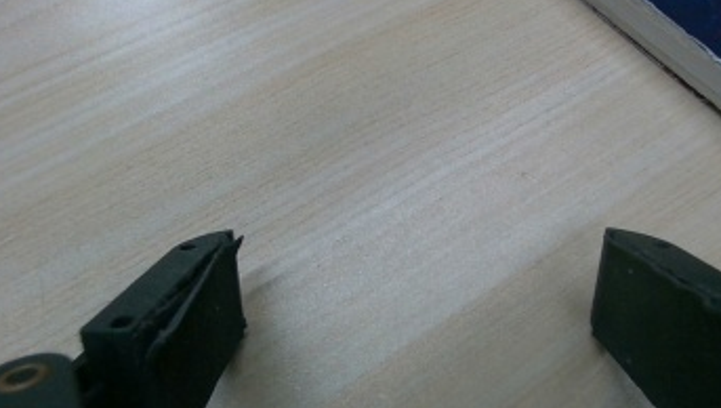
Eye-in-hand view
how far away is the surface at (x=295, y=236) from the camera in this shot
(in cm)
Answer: The surface at (x=295, y=236) sits about 11.2 centimeters away.
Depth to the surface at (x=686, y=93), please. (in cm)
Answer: I'd estimate 12.4 centimeters.
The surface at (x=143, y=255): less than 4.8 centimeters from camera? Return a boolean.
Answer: False
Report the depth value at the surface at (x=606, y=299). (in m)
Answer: It's 0.082 meters away.
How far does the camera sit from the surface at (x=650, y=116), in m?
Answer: Approximately 0.122 meters.
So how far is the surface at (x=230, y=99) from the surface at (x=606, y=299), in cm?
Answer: 10.5 centimeters
